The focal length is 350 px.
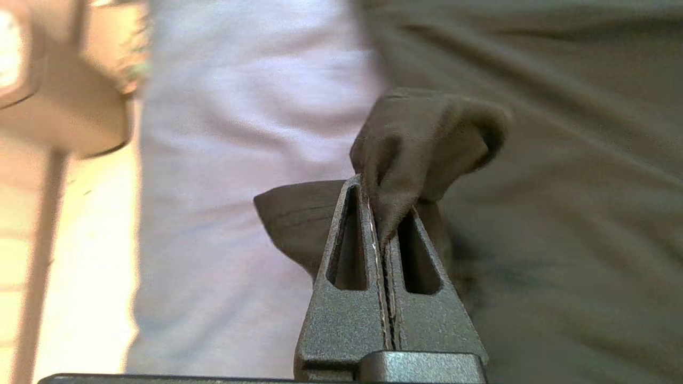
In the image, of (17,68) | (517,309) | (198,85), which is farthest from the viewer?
(17,68)

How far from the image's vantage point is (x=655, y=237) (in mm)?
190

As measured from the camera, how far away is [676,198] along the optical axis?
190 mm

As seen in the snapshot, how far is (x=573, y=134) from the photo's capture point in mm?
218

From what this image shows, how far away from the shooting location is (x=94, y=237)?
922mm

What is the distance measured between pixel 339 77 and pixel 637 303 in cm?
23.0

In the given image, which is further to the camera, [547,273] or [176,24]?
[176,24]

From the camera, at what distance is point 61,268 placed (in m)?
0.906

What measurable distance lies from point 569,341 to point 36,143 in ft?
3.834

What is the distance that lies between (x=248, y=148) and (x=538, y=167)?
194 mm

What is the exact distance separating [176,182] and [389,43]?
0.188 meters

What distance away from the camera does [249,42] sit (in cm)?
27.4

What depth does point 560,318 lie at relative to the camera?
18.5 cm

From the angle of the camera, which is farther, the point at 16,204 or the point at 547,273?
the point at 16,204

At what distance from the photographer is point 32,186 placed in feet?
2.981

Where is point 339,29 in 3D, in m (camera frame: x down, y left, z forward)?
(-0.130, 0.002, 0.268)

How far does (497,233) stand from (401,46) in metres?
0.153

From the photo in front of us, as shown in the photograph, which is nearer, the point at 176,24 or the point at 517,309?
the point at 517,309

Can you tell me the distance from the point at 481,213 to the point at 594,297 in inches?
2.89

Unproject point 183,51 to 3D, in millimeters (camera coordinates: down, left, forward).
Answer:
(-117, 127, 275)

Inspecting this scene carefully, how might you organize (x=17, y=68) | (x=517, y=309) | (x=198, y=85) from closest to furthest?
(x=517, y=309), (x=198, y=85), (x=17, y=68)

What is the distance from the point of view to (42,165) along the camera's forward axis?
933mm

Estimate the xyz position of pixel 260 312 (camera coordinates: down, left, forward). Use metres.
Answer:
(0.075, 0.053, 0.222)
